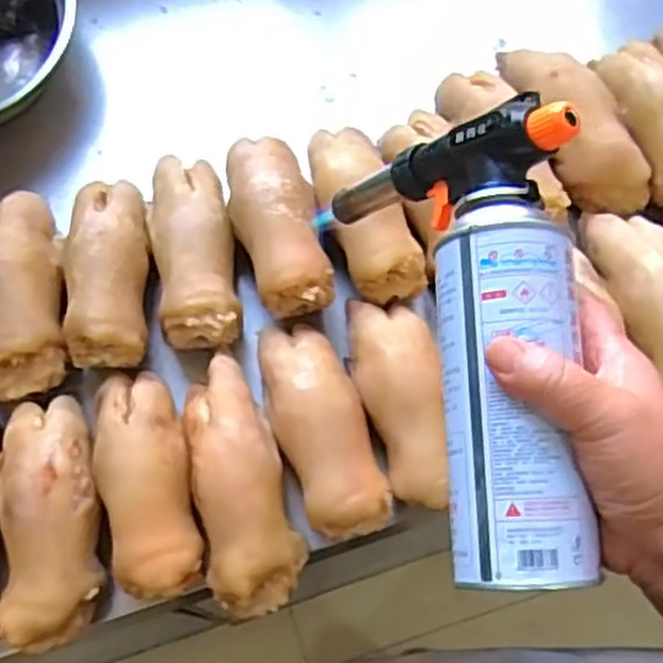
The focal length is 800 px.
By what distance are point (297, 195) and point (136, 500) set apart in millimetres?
236

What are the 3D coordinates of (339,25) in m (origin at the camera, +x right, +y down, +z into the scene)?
(0.007, -0.274, 0.722)

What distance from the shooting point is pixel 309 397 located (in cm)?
52.1

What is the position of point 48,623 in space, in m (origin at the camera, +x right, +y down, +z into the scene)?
(-0.173, 0.178, 0.488)

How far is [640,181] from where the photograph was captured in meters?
0.612

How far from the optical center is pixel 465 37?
729 mm

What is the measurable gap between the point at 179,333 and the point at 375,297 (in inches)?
5.59

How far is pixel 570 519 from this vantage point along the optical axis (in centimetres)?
32.1

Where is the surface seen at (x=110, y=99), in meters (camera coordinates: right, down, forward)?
(-0.195, -0.204, 0.713)

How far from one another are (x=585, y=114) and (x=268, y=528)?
386mm

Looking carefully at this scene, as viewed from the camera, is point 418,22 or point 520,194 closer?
point 520,194

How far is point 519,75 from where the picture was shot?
2.148ft

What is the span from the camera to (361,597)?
1208 millimetres

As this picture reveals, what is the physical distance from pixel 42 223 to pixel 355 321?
0.794 ft

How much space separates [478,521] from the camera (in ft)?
1.081

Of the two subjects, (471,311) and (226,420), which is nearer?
(471,311)

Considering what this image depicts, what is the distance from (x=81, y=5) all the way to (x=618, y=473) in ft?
2.076

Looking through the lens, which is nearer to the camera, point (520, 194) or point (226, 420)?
point (520, 194)

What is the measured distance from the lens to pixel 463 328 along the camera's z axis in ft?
1.155

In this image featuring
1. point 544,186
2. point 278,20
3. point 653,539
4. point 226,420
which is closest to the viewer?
point 653,539

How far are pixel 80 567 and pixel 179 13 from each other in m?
0.494

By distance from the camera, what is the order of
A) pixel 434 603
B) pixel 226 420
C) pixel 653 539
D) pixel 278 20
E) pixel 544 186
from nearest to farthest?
pixel 653 539, pixel 226 420, pixel 544 186, pixel 278 20, pixel 434 603

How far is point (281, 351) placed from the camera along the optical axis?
55.3 centimetres
